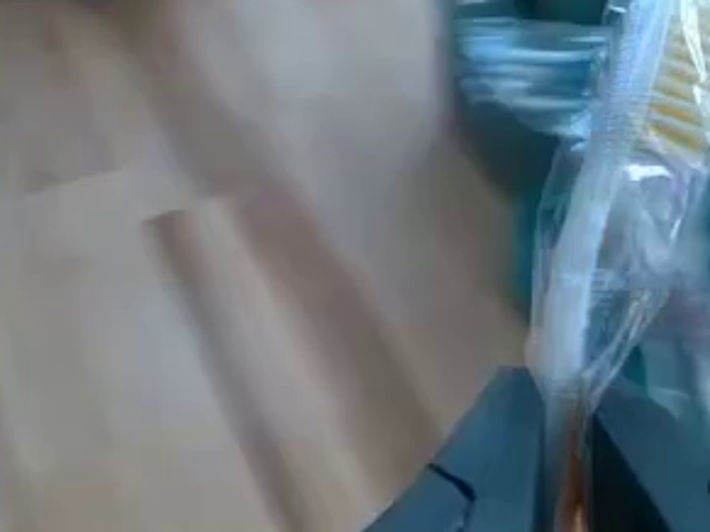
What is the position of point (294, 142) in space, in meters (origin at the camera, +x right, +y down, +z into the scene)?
(-0.034, -0.074, 0.487)

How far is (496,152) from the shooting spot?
45.1 cm

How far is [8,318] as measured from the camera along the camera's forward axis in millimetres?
419

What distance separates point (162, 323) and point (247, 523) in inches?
4.41

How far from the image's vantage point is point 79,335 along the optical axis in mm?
415

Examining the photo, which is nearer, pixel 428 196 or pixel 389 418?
pixel 389 418

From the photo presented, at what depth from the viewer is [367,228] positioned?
1.496ft

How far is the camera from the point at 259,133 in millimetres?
491

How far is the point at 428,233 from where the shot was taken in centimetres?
45.6

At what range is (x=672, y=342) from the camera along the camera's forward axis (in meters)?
0.372

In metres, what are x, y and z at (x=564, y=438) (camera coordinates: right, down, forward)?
(0.025, 0.020, 0.091)

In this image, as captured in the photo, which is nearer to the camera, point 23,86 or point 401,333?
point 401,333

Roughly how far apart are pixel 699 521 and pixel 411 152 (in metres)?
0.437

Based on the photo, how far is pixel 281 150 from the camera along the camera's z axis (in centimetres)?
48.5

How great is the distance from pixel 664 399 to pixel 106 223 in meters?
0.306

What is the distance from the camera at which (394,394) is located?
40.1 cm

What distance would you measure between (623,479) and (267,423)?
1.086ft

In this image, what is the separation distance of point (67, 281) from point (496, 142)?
238mm

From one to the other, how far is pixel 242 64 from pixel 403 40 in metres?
0.109

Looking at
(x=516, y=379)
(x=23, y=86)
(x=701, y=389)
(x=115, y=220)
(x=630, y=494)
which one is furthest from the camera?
(x=23, y=86)

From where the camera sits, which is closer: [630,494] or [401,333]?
[630,494]

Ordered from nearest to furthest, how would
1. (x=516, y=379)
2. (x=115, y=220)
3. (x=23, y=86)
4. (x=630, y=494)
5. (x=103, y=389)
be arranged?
(x=630, y=494), (x=516, y=379), (x=103, y=389), (x=115, y=220), (x=23, y=86)

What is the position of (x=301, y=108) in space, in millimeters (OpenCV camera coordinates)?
(-31, -98, 502)
